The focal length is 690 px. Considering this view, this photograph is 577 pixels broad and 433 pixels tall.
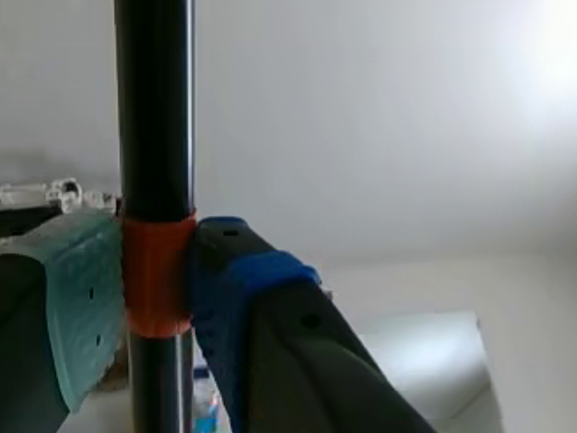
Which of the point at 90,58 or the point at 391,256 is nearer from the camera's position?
the point at 90,58

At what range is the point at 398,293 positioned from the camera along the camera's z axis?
277.9 cm

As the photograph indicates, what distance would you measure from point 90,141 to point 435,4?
0.936 m

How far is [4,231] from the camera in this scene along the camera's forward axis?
1.892 m

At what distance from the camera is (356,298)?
2775 millimetres

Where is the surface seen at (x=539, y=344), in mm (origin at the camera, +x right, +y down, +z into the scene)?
(934, 479, 2674)

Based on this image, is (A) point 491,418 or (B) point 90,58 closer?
(B) point 90,58

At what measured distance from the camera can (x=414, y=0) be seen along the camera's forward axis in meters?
1.563

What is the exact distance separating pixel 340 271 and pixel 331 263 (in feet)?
0.359

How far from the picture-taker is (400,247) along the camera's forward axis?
8.730ft

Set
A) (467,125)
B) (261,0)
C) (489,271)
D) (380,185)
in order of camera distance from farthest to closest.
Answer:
(489,271) → (380,185) → (467,125) → (261,0)

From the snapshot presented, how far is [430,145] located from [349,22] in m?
0.594

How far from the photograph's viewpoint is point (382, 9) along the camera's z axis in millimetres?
1573

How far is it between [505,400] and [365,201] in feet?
3.079

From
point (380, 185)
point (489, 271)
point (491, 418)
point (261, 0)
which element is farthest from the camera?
point (489, 271)

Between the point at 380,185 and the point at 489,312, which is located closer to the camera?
the point at 380,185

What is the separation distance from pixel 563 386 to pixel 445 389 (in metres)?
0.420

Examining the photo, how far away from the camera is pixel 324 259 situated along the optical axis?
2674 millimetres

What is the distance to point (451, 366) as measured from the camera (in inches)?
104.49

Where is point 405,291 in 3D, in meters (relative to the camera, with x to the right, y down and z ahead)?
(0.456, 0.296, 2.781)

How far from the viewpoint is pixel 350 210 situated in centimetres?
236.6

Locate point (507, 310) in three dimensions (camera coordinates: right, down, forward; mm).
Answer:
(837, 363, 2737)

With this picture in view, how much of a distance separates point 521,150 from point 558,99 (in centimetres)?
24.2
